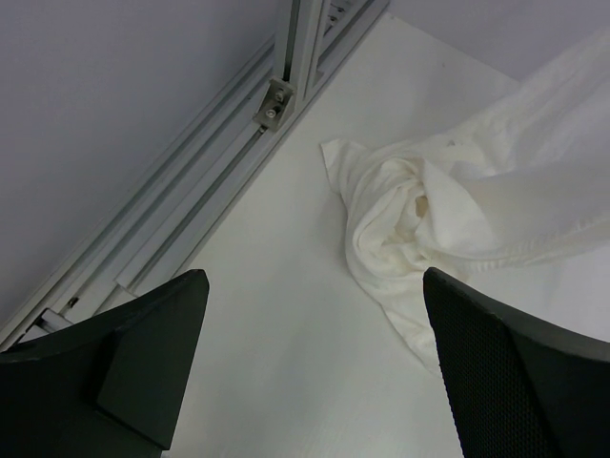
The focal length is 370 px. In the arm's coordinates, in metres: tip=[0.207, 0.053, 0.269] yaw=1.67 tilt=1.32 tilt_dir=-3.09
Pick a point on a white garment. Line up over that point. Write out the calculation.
White garment: at (505, 190)
Spot straight below the gripper: (267, 357)
Offset right in the picture ≈ 0.187 m
Offset up in the picture ≈ 0.123 m
Picture right, in the arm's axes = (cos(yaw), sin(yaw)) = (cos(1.67), sin(1.67)) = (-0.099, 0.995)
Picture up, in the arm's axes = (-sin(yaw), cos(yaw)) = (-0.995, -0.099)
Move = offset right × picture right + offset up × picture up = 0.187 × (-0.099, 0.995) + 0.123 × (-0.995, -0.099) = (-0.141, 0.174) m
Target = tip + move = (0.207, 0.053) + (-0.141, 0.174) = (0.066, 0.227) m
Distance to move = √((-0.141)² + 0.174²) = 0.224 m
Lined up already (within 0.02 m)? 0.224 ≥ 0.02, so no
